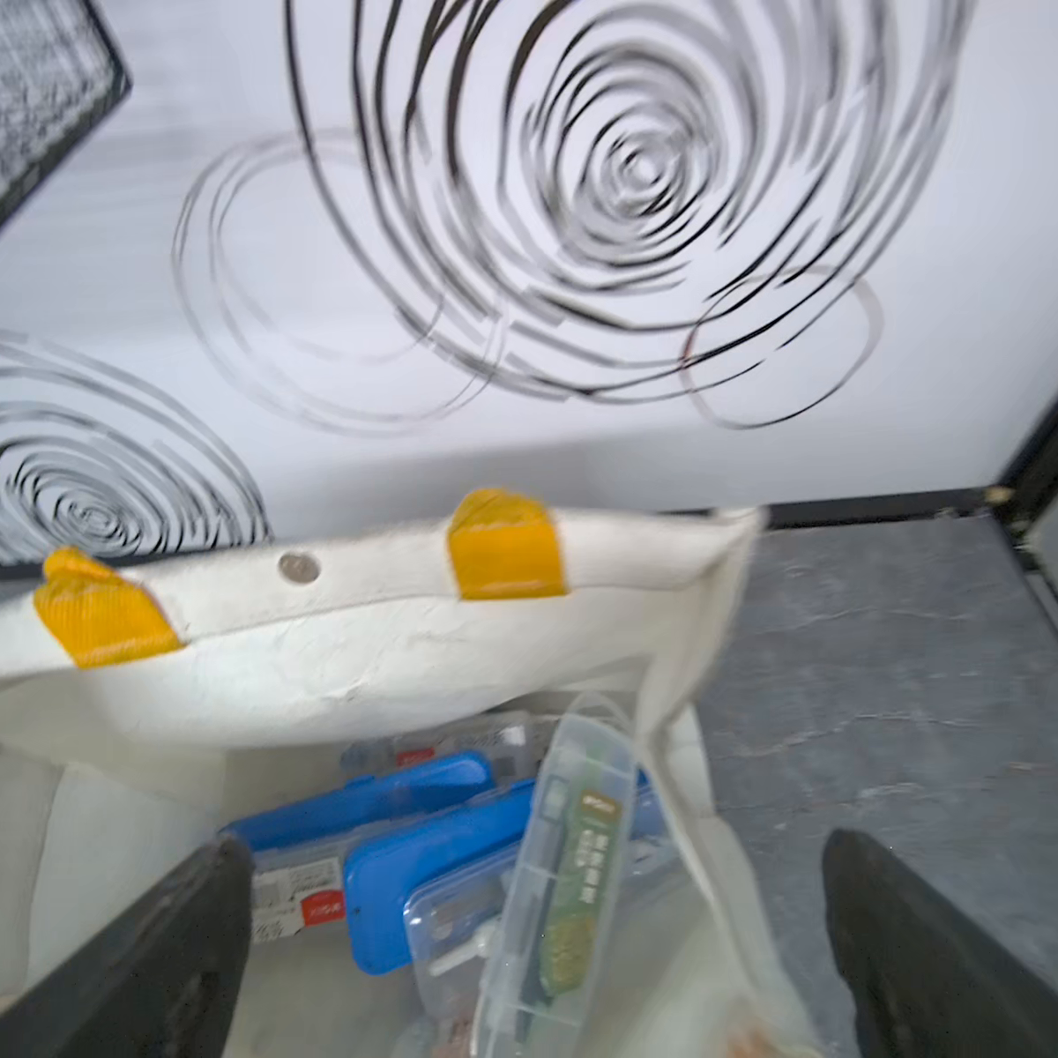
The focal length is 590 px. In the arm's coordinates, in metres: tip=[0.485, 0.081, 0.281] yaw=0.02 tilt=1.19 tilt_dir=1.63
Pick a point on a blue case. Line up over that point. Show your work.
Blue case: pixel (437, 784)
Spot straight below the gripper: (579, 996)
Gap right in the image: about -0.069 m
Gap up in the image: about 0.080 m
Image right, in the arm's axes = (cos(yaw), sin(yaw)) = (cos(0.02), sin(0.02)) = (1.000, 0.020)
Image up, in the arm's axes = (-sin(yaw), cos(yaw)) = (-0.020, 1.000)
Move = gap right * image right + gap up * image up = -0.069 * (1.000, 0.020) + 0.080 * (-0.020, 1.000) = (-0.071, 0.079) m
New position = tip + move = (0.485, 0.081) + (-0.071, 0.079) = (0.414, 0.160) m
Distance to move = sqrt((-0.071)^2 + 0.079^2) = 0.106 m
Lined up already (within 0.02 m)? 0.106 >= 0.02, so no
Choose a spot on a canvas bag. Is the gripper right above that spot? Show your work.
Canvas bag: pixel (155, 699)
Spot straight below the gripper: (579, 996)
Gap right in the image: about -0.157 m
Gap up in the image: about 0.076 m
Image right, in the arm's axes = (cos(yaw), sin(yaw)) = (cos(0.02), sin(0.02)) = (1.000, 0.020)
Image up, in the arm's axes = (-sin(yaw), cos(yaw)) = (-0.020, 1.000)
Move = gap right * image right + gap up * image up = -0.157 * (1.000, 0.020) + 0.076 * (-0.020, 1.000) = (-0.159, 0.073) m
New position = tip + move = (0.485, 0.081) + (-0.159, 0.073) = (0.326, 0.154) m
Distance to move = sqrt((-0.159)^2 + 0.073^2) = 0.175 m
Lined up (within 0.02 m)? 0.175 >= 0.02, so no
